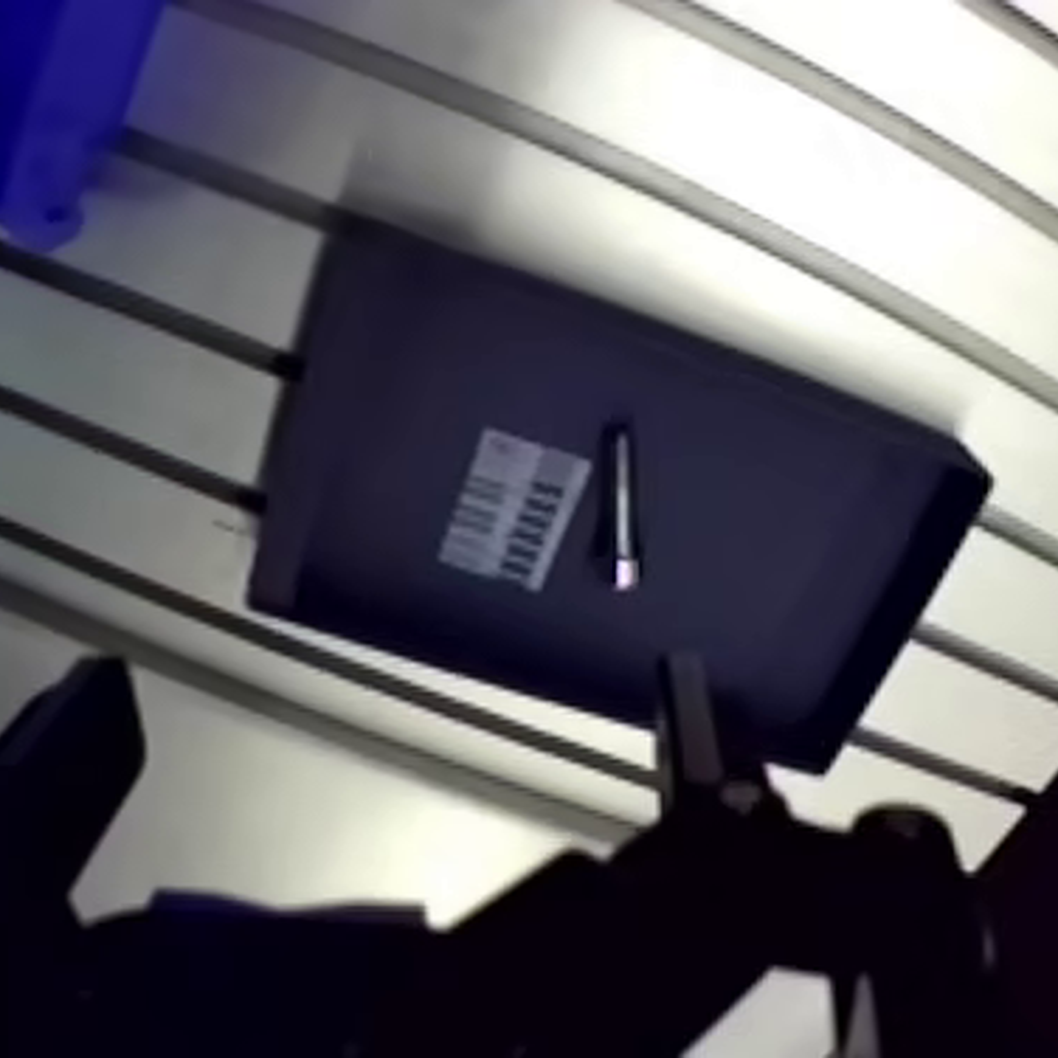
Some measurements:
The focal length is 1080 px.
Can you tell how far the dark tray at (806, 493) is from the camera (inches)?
Depth: 13.8 inches.
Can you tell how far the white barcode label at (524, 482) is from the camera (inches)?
Depth: 13.6 inches.
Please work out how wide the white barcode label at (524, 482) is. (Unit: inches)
Best guess: 1.4 inches.
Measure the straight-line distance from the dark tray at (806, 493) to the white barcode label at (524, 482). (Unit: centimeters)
That's roughly 9.2 centimeters.
